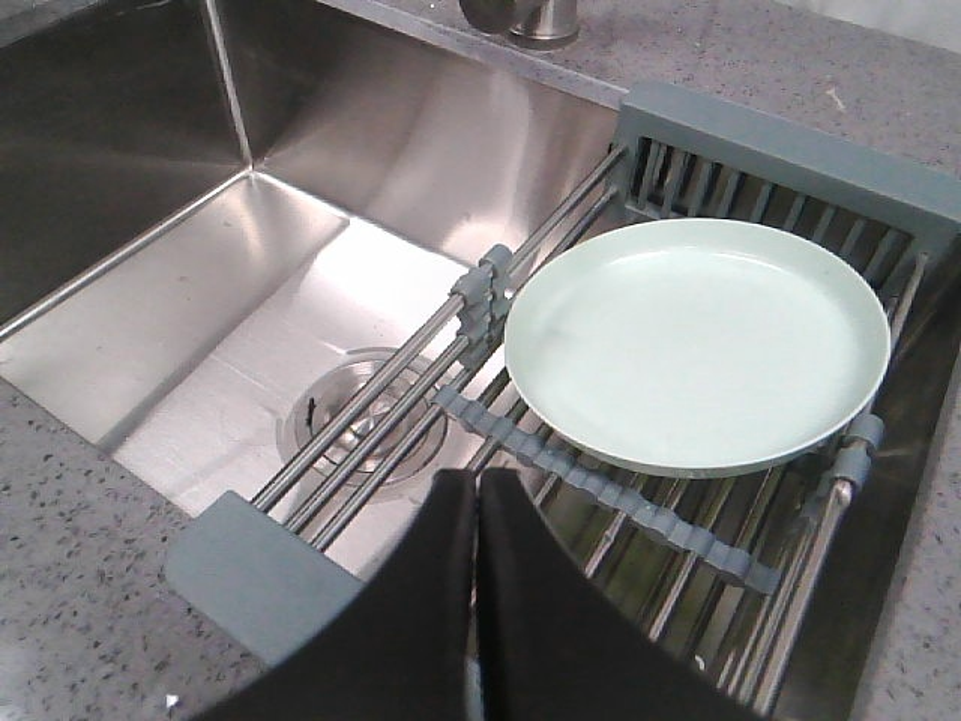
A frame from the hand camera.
toward the plate at (688, 349), the camera-relative depth direction for the drain: closer
If the drain were picked up and set down at the plate at (688, 349), it would have traveled across the image to the right.
